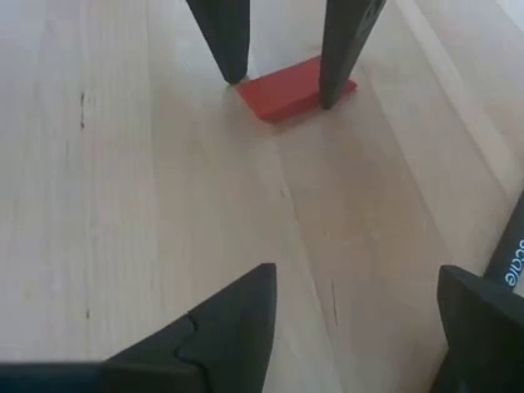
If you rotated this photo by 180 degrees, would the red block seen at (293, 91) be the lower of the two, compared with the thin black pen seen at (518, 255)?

Yes.

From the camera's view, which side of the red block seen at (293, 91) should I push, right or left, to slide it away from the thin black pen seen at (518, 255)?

Right.

